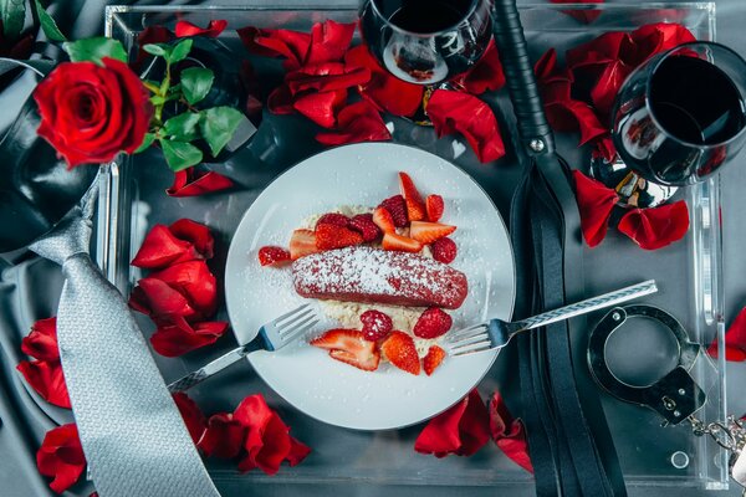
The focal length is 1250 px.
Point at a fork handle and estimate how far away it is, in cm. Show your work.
Position in the image: (586, 306)
Endpoints: (511, 329), (655, 286)
Apparent size = √((655 − 511)² + (329 − 286)²) = 150 px
Physical size ≈ 13.2 cm
Depth = focal length × physical size / apparent size = 1250 × 13.2 / 150 = 110.0 cm
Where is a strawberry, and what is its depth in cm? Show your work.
Position in the image: (349, 348)
Endpoints: (315, 338), (379, 360)
Apparent size = √((379 − 315)² + (360 − 338)²) = 68 px
Physical size ≈ 6.1 cm
Depth = focal length × physical size / apparent size = 1250 × 6.1 / 68 = 112.1 cm
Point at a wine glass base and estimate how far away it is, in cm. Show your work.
Position in the image: (629, 184)
Endpoints: (591, 164), (665, 201)
Apparent size = √((665 − 591)² + (201 − 164)²) = 83 px
Physical size ≈ 7.5 cm
Depth = focal length × physical size / apparent size = 1250 × 7.5 / 83 = 113.0 cm
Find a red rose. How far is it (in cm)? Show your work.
Position in the image: (92, 111)
Endpoints: (39, 109), (151, 112)
Apparent size = √((151 − 39)² + (112 − 109)²) = 112 px
Physical size ≈ 8.2 cm
Depth = focal length × physical size / apparent size = 1250 × 8.2 / 112 = 91.5 cm
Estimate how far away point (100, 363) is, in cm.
109.6
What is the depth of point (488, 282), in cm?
112.7
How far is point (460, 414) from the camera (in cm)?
111.1
